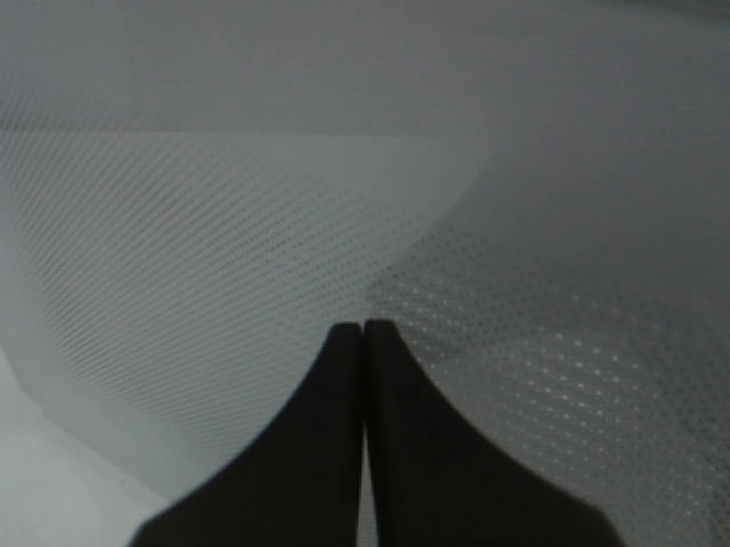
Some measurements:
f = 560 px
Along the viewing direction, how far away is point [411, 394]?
It's 88 mm away.

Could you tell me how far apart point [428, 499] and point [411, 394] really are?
Straight line: 27 mm.

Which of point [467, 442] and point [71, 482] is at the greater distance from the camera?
That would be point [71, 482].

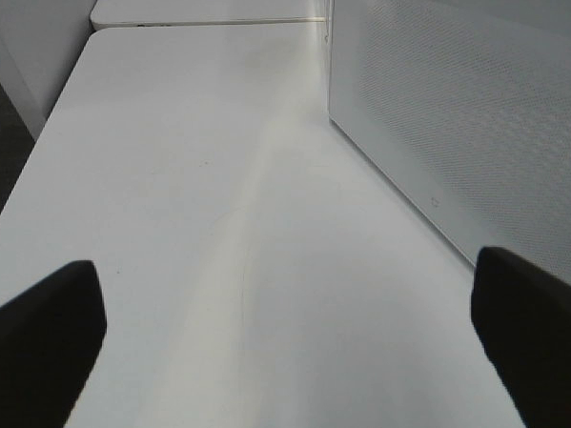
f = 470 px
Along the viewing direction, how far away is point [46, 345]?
It's 98 mm away.

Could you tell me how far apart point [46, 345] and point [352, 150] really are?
Straight line: 445 mm.

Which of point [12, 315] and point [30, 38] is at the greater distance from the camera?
That would be point [30, 38].

